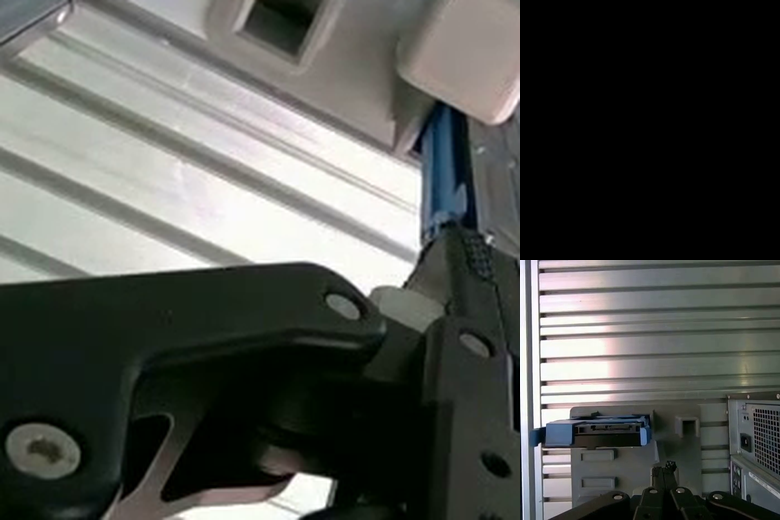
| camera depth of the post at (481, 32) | 0.191 meters |
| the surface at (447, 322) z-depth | 0.118 meters |
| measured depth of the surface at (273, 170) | 0.373 meters |
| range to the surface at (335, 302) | 0.115 meters |
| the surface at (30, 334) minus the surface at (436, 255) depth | -0.063 meters |
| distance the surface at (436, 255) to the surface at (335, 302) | 0.043 meters |
